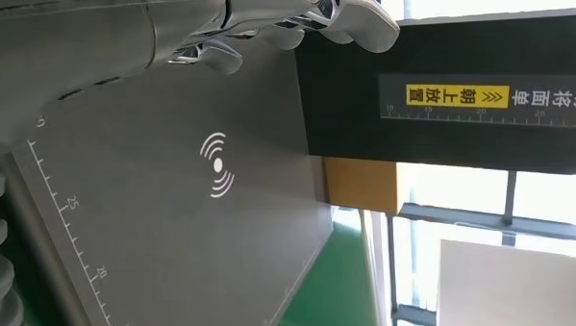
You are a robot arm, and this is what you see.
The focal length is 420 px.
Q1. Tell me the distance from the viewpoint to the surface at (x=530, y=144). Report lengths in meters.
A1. I'd say 0.375 meters.

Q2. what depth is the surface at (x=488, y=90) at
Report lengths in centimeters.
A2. Roughly 37.3 centimeters.

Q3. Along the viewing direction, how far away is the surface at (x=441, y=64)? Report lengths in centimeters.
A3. Somewhere near 38.3 centimeters.

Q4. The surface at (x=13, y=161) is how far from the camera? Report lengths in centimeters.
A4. Close to 19.9 centimeters.

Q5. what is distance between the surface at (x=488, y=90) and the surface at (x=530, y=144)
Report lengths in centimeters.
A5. The distance is about 6.2 centimeters.

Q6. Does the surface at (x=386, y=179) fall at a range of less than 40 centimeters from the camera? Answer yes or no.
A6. No

